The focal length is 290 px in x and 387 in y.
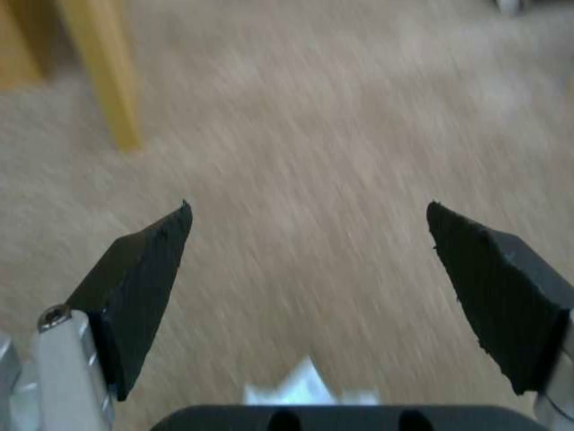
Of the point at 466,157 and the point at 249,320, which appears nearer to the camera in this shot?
the point at 249,320

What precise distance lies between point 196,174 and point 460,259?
26.3 cm

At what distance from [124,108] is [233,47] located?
0.178 m

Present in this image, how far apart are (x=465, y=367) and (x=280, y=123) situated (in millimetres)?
262

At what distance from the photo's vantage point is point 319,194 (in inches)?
12.02

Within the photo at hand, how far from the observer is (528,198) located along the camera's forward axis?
1.049 feet

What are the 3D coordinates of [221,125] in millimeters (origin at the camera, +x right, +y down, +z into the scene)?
(-80, -80, 345)

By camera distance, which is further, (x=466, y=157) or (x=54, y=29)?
(x=54, y=29)

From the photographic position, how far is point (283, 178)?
31.2 cm

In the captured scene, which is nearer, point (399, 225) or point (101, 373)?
point (101, 373)

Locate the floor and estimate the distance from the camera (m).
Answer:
(334, 149), 0.337 m

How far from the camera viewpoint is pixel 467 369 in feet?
0.758

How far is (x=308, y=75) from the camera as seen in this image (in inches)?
15.88

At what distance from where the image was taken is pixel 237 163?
318mm

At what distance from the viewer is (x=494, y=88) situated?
414 mm

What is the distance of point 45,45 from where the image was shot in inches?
15.60

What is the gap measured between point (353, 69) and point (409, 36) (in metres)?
0.133

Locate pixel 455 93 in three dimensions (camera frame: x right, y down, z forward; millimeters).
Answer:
(232, -127, 403)
